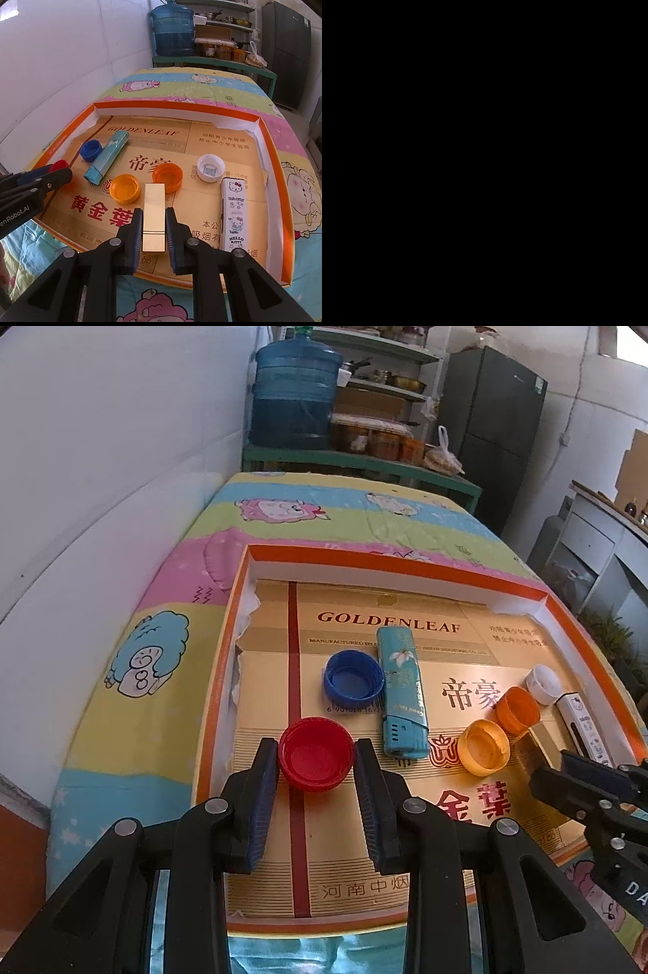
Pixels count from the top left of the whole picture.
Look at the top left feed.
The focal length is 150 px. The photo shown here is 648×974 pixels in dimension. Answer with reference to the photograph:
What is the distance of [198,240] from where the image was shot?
77 mm

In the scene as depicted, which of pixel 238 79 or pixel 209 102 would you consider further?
pixel 238 79

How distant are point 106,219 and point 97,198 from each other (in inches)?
1.14

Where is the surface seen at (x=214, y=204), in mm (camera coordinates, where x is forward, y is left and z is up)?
(140, -53, -42)

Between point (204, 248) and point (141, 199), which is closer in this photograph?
point (204, 248)

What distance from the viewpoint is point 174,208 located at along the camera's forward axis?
141 mm

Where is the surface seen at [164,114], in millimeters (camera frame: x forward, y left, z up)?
(249, -6, 80)

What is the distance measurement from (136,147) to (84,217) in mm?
108

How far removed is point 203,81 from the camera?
41.5 cm

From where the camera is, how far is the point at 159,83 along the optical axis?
1.336 feet

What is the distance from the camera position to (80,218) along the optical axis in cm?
13.8

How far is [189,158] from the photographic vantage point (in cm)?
18.1

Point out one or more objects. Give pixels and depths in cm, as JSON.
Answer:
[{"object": "gold rectangular lighter", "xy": [154, 215], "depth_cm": 11.3}, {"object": "Hello Kitty lighter", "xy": [235, 213], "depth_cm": 12.0}, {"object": "white cap", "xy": [211, 168], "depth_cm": 15.7}, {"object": "tray", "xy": [176, 107], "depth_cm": 23.6}]

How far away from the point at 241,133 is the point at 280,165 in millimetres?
98

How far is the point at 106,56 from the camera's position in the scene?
39.4 cm

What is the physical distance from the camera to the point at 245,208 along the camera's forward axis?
0.12 m

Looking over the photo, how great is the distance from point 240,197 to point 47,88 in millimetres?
376

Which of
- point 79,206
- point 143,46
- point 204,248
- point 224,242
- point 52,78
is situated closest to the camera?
point 204,248
